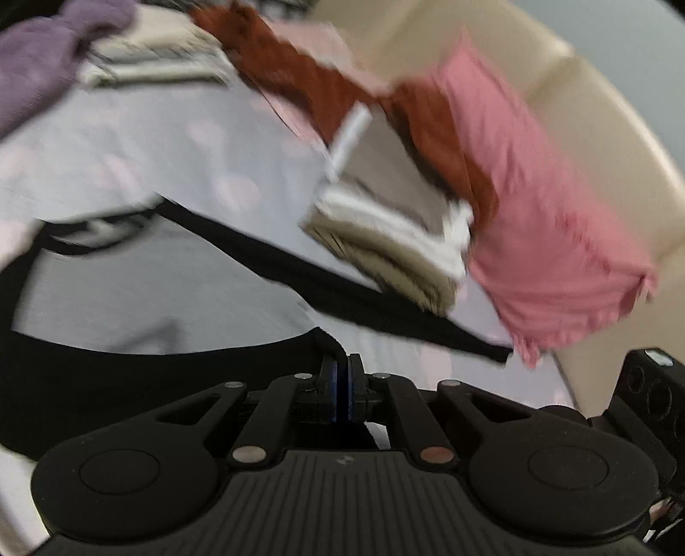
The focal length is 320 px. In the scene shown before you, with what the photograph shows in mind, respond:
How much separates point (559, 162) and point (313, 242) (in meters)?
0.51

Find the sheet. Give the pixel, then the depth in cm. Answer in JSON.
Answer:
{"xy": [171, 141], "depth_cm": 41.6}

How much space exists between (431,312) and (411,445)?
1.429 ft

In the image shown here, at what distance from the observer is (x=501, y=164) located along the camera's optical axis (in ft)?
1.81

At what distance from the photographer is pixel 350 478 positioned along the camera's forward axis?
5.6cm

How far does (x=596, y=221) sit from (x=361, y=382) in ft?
1.94

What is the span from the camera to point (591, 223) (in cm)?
45.5

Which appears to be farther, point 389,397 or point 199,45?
point 199,45

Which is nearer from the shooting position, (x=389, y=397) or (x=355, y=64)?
(x=389, y=397)

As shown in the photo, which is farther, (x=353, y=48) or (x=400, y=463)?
(x=353, y=48)

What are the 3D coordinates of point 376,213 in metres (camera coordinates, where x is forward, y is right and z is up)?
(0.448, 0.042, 0.105)

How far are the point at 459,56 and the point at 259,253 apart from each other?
0.64m

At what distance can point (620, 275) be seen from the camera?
426 millimetres

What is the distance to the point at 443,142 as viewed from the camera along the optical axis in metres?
0.52

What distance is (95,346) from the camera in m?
0.23

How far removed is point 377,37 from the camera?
29.51 inches

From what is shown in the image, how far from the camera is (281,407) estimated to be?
0.08 metres

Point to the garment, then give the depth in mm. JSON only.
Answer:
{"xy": [141, 291], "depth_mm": 286}

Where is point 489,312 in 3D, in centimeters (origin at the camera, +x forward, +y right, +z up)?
(60.4, 28.7, -4.9)
